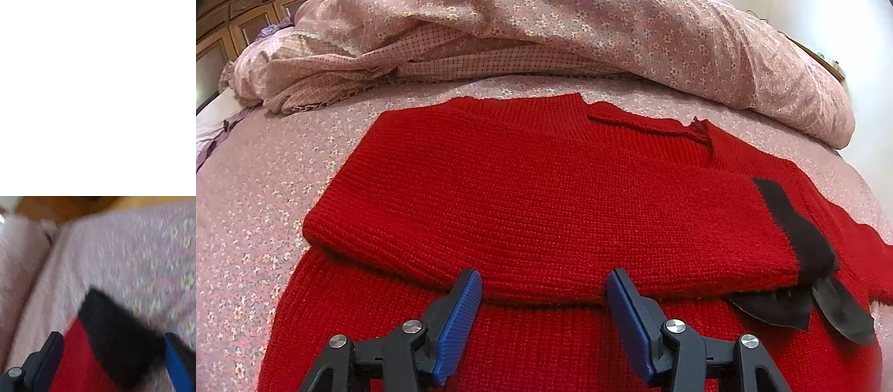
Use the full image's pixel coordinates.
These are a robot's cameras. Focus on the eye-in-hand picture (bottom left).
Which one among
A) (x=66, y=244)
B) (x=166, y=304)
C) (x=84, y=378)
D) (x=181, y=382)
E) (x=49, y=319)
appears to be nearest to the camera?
(x=181, y=382)

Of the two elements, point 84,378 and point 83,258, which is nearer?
point 84,378

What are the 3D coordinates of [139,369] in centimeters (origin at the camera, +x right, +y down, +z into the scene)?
(2.7, 5.0, 11.2)

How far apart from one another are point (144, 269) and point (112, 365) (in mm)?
86

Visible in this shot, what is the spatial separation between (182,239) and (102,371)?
12.6 centimetres

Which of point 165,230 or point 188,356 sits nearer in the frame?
point 188,356

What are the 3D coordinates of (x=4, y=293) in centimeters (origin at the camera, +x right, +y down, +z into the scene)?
(-23.7, -0.1, 42.7)

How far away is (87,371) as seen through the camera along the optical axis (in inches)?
5.79

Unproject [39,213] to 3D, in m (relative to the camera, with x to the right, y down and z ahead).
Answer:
(-0.659, -0.872, 1.835)

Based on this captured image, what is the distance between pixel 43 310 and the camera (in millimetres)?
344

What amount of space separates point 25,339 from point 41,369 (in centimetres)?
33.7

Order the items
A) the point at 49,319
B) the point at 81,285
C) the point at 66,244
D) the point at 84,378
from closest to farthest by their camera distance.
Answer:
the point at 84,378, the point at 81,285, the point at 49,319, the point at 66,244

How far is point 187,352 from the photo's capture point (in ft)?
0.276

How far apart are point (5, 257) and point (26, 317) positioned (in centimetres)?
16.3

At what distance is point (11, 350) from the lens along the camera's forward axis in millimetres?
447

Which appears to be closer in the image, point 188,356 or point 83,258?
point 188,356

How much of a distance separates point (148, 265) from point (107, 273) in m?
0.057

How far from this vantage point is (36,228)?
45.4 cm

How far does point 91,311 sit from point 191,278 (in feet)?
0.327

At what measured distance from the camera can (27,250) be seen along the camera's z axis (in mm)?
440

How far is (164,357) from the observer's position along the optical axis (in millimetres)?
101

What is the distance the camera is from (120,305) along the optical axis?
0.163m

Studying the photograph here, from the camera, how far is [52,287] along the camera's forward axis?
0.326 meters
